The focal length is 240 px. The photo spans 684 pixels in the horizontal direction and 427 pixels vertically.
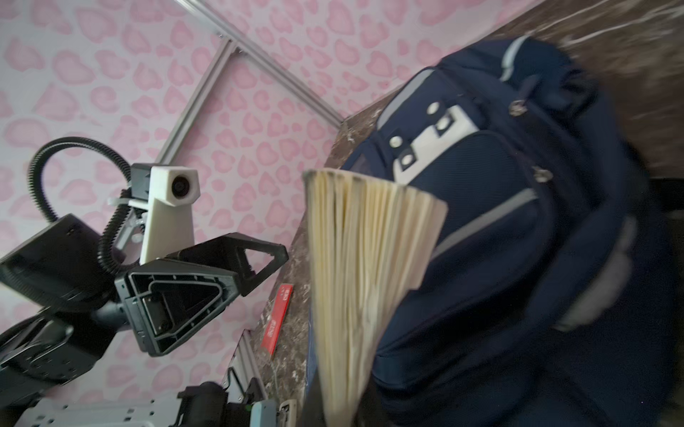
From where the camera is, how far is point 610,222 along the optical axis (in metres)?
0.143

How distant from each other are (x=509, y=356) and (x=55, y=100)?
3.002 feet

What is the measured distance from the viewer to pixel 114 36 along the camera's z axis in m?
0.591

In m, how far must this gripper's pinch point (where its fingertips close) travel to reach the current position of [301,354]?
0.418

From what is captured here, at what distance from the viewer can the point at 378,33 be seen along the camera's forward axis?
0.524m

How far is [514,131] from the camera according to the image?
22.2cm

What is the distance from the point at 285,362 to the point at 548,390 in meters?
0.452

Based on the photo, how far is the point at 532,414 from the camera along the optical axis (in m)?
0.145

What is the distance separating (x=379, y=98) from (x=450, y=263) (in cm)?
58.3

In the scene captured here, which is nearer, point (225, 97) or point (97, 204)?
point (97, 204)

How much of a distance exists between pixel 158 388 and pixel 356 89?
3.119 ft

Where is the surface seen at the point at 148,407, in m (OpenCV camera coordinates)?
(-0.304, 0.287, 0.378)

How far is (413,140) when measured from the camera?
1.088 feet

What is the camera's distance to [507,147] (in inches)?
8.23

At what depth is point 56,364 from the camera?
229 millimetres

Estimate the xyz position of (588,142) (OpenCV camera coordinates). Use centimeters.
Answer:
(18.6, -5.1, 17.9)

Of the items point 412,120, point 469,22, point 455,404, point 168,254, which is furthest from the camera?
point 469,22

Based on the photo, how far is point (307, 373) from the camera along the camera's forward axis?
42.0 cm

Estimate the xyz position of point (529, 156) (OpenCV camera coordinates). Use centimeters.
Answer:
(15.9, -4.5, 20.0)

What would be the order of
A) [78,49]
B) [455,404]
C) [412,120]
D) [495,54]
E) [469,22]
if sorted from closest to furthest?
[455,404], [495,54], [412,120], [469,22], [78,49]

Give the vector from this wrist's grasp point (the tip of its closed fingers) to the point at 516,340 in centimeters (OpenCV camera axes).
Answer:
(11.0, 2.3, 5.4)

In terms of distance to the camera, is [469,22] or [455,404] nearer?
[455,404]

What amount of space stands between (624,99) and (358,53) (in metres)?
0.513

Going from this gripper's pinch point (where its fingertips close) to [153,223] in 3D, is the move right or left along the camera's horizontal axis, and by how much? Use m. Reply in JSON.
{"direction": "left", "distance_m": 0.160}

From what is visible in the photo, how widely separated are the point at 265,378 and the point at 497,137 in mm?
592

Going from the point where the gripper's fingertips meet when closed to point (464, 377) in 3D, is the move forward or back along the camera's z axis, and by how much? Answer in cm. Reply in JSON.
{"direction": "forward", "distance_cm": 7.5}

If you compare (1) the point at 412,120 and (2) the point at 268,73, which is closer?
(1) the point at 412,120
